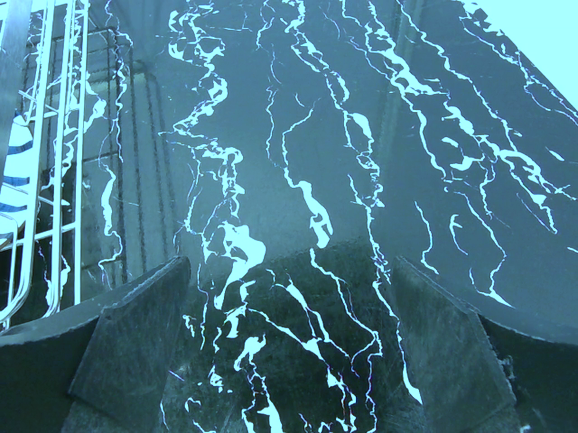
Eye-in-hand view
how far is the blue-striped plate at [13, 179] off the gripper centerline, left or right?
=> Probably 7.5 in left.
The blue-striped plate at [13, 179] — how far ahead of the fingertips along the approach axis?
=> 3.8 in.
